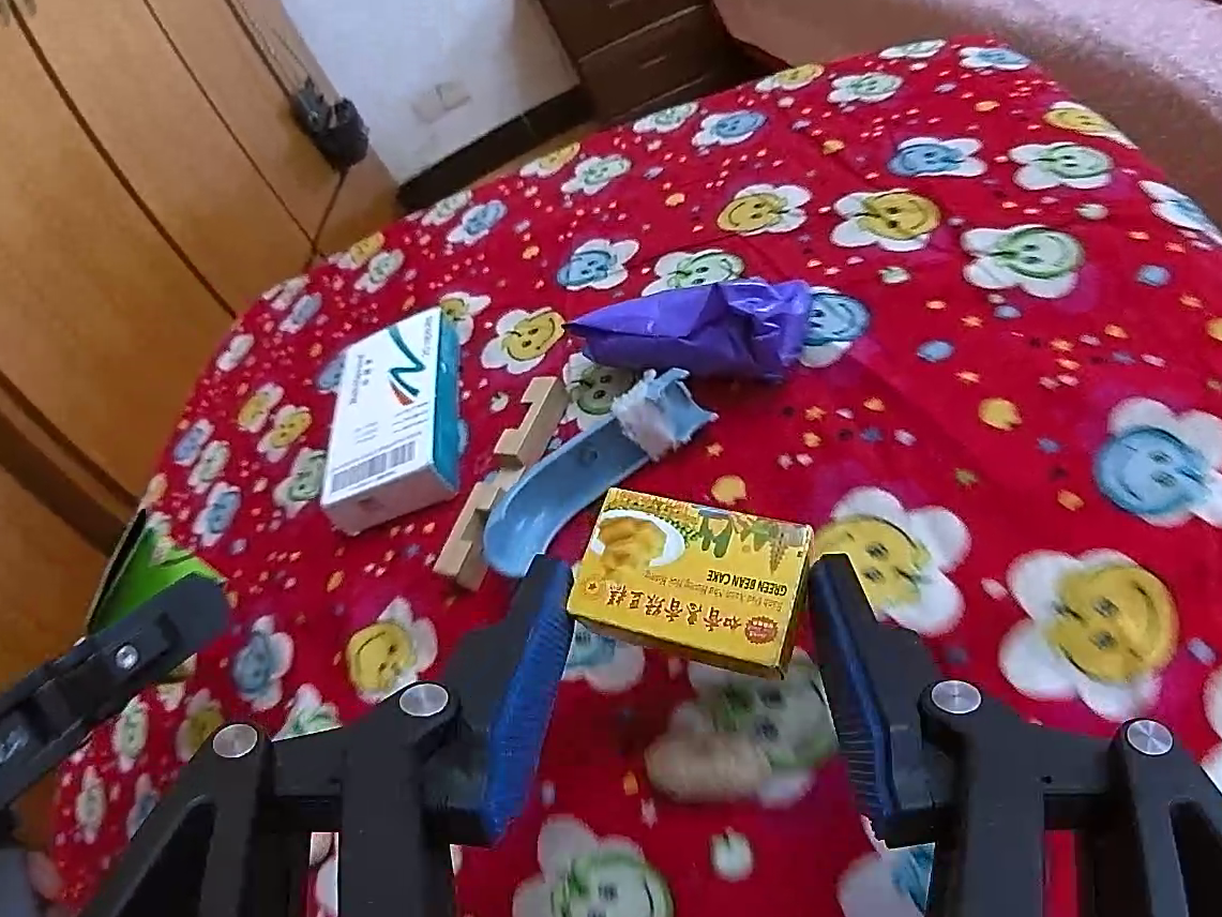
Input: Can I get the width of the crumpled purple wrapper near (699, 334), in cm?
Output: 2.8 centimeters
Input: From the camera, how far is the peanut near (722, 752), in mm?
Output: 122 millimeters
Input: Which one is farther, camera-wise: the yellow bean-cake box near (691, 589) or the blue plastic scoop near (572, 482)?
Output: the blue plastic scoop
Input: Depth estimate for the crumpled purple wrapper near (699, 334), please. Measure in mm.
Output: 187 millimeters
